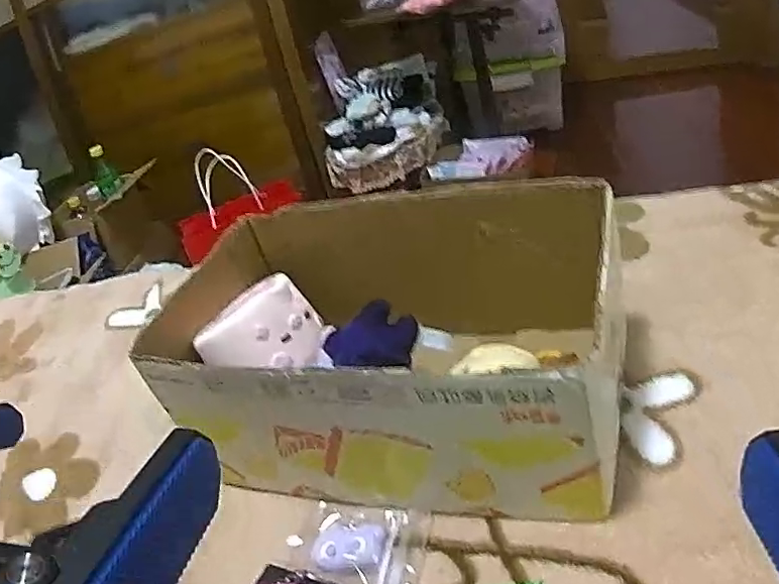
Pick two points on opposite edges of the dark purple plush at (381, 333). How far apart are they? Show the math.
True size ~ 5.0 cm
Endpoints: (330, 333), (419, 333)
Apparent size = 419 - 330 = 89 px
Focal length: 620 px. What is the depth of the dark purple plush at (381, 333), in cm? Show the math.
Distance from the camera = focal length * true size / apparent size = 620 * 5.0 / 89 = 34.8 cm
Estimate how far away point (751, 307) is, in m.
0.38
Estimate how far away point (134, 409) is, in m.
0.42
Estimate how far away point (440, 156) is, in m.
1.43
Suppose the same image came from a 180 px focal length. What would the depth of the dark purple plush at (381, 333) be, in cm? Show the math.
Distance from the camera = focal length * true size / apparent size = 180 * 5.0 / 89 = 10.1 cm
